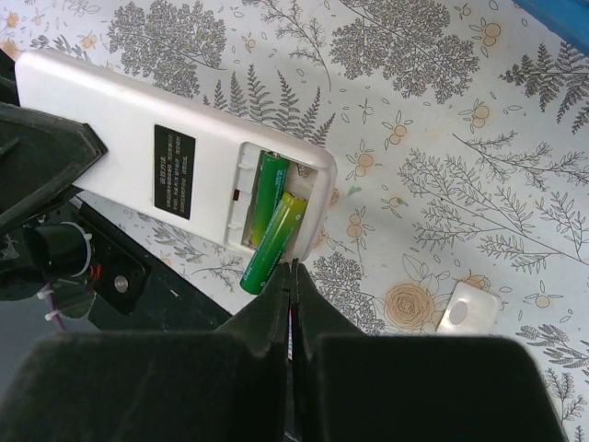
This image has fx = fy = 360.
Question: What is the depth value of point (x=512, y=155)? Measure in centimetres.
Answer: Somewhere near 27 cm.

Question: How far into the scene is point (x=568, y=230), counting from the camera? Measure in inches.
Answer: That's 10 in.

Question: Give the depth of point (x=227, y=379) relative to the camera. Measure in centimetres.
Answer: Somewhere near 3 cm.

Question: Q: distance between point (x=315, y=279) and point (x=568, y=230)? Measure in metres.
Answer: That's roughly 0.20 m.

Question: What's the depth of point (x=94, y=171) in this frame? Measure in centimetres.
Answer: Roughly 15 cm from the viewpoint.

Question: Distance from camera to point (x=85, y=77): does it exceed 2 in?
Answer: Yes

